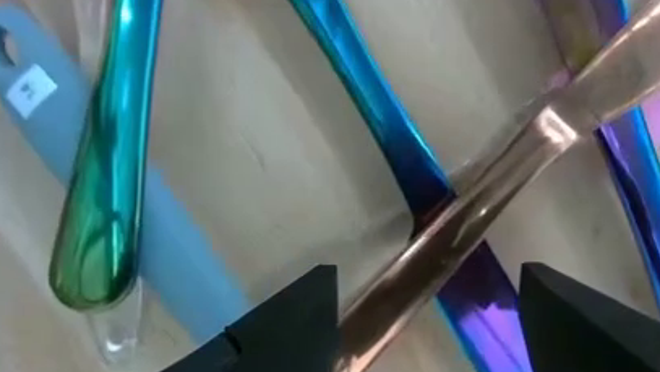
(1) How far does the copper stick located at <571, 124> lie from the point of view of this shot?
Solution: 12.9 cm.
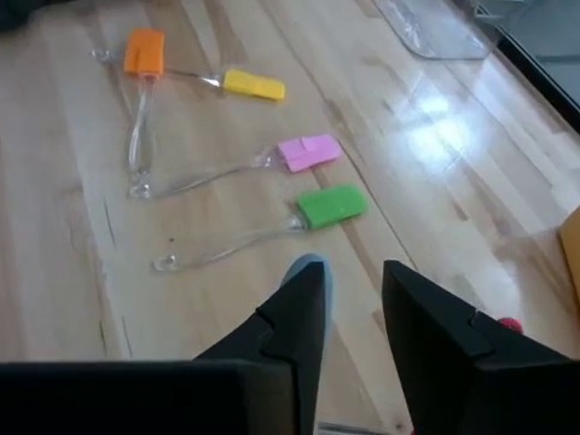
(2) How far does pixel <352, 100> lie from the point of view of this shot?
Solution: 42.2 cm.
